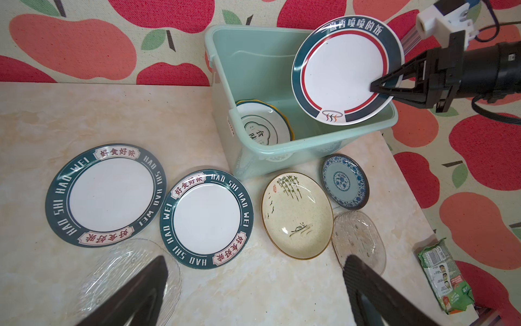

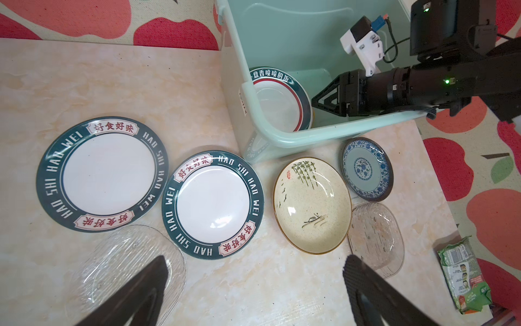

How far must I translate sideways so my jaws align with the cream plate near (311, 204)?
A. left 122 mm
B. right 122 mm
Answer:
B
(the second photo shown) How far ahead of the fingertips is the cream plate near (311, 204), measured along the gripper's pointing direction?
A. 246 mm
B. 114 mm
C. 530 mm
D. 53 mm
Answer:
A
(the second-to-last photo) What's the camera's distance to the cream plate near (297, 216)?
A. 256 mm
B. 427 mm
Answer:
B
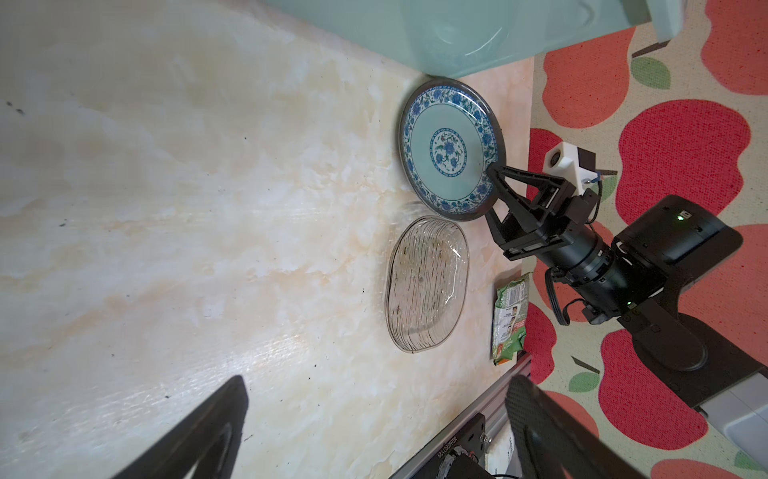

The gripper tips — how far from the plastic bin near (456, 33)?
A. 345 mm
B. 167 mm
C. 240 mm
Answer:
C
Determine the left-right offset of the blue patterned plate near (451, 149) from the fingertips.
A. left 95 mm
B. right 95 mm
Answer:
B
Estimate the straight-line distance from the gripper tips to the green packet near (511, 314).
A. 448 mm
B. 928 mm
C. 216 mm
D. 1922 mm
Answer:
A
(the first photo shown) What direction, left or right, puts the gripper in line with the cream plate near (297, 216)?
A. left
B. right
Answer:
B
